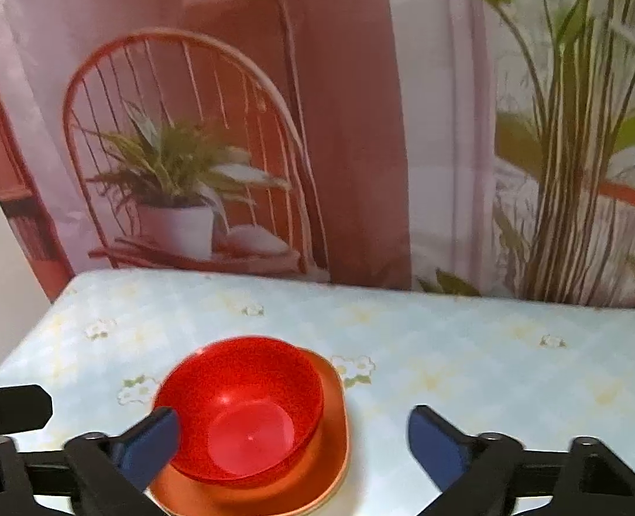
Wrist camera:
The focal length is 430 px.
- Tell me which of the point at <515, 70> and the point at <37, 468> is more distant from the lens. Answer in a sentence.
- The point at <515, 70> is further.
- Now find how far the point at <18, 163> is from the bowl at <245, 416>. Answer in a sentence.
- The distance is about 67.8 centimeters.
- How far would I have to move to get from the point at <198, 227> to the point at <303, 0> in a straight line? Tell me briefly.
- roughly 34.2 centimeters
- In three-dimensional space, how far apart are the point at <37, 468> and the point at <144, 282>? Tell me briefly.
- Roughly 52.2 centimeters in a straight line.
